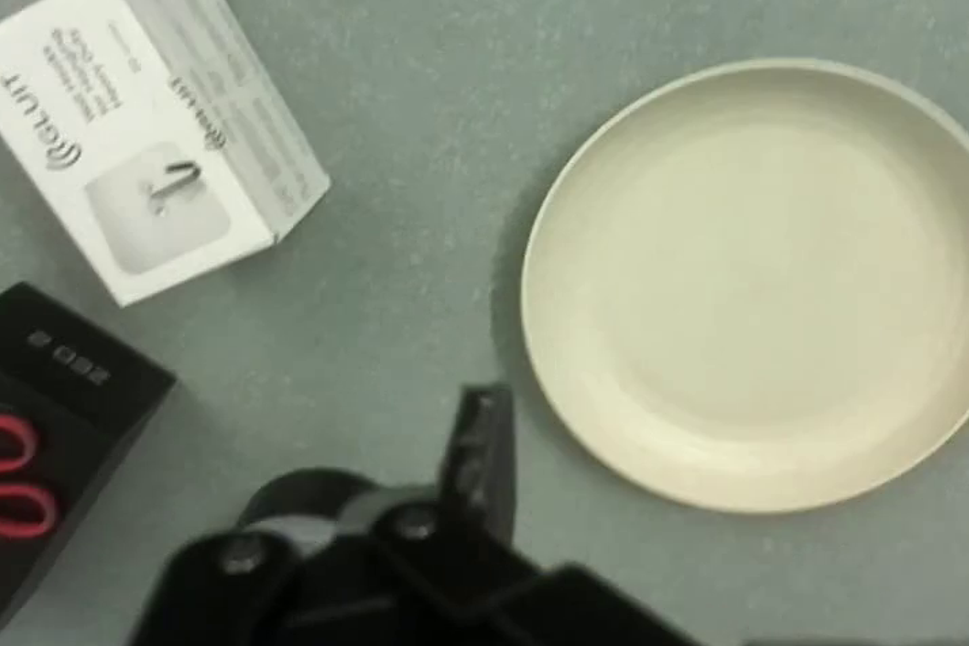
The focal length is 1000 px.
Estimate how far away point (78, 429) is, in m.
0.51
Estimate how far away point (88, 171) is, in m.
0.44
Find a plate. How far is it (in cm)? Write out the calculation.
Location: (771, 270)
Edge pixels: (771, 60), (771, 510)
Size in pixels = 510 - 60 = 450 px
Real size ≈ 24.5 cm
Depth = focal length * real size / size in pixels = 1000 * 24.5 / 450 = 54.4 cm
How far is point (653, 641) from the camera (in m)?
0.09
